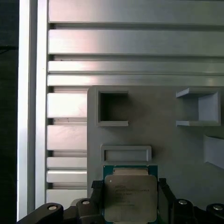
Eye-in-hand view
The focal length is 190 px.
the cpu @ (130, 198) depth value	0.145m.
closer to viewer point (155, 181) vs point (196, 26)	Point (155, 181).
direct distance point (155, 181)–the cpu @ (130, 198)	0.024m.
